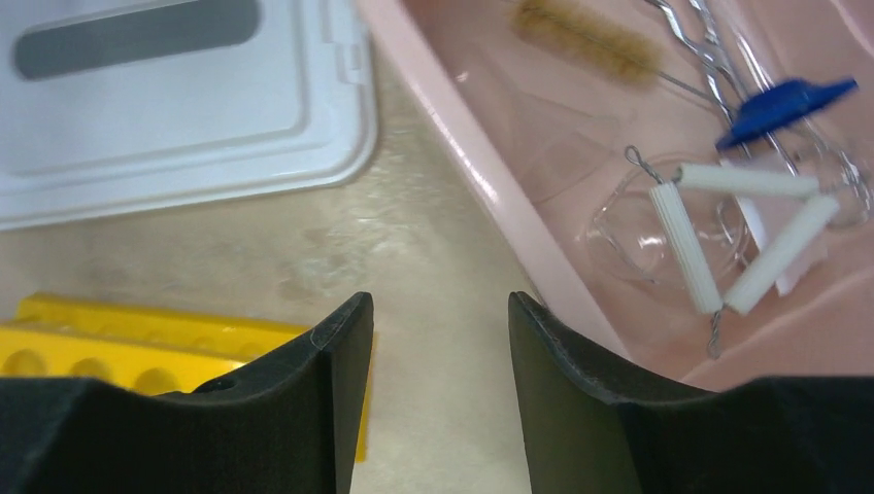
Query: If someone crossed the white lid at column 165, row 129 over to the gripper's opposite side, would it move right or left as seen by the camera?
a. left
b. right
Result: b
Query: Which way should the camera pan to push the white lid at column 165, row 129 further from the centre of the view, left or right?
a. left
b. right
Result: b
